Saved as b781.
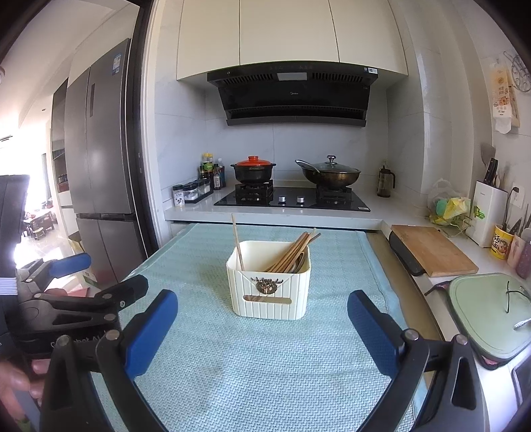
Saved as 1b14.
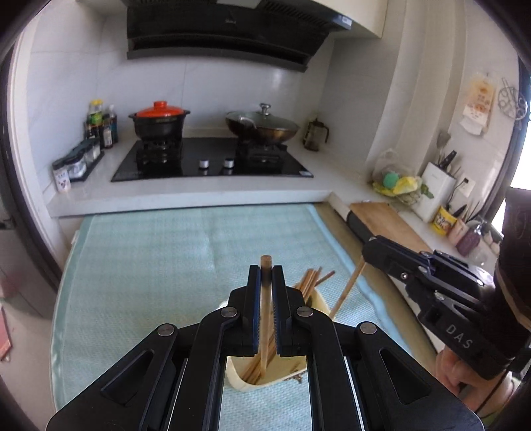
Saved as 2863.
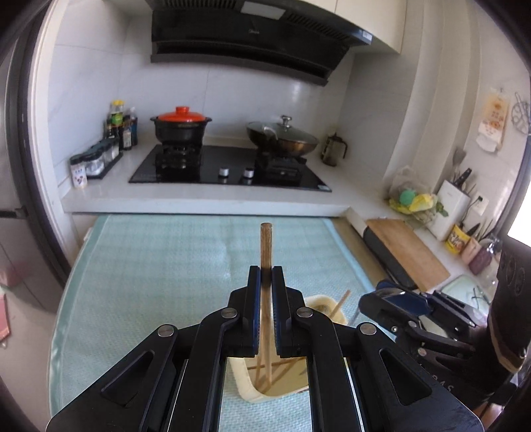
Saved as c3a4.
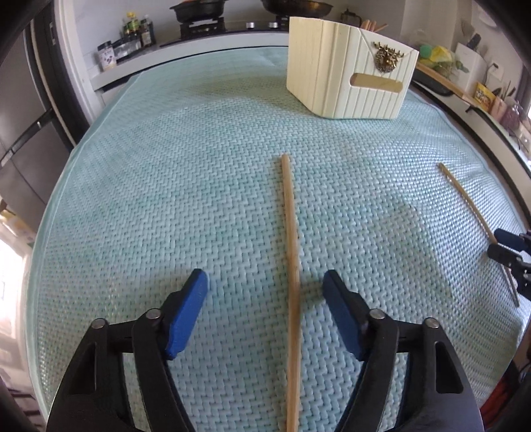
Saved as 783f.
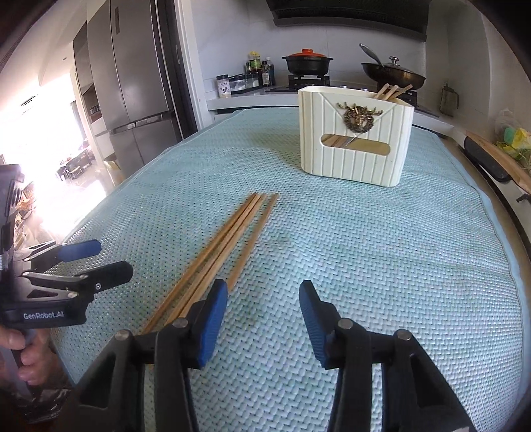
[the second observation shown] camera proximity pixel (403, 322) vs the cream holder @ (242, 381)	The cream holder @ (242, 381).
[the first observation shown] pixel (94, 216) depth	1.052 m.
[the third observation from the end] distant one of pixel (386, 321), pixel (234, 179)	Pixel (234, 179).
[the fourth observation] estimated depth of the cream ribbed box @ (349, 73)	0.171 m.
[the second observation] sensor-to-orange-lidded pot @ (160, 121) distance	0.596 m.
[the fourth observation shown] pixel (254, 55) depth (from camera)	0.425 m.
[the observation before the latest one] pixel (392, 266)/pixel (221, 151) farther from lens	Pixel (221, 151).
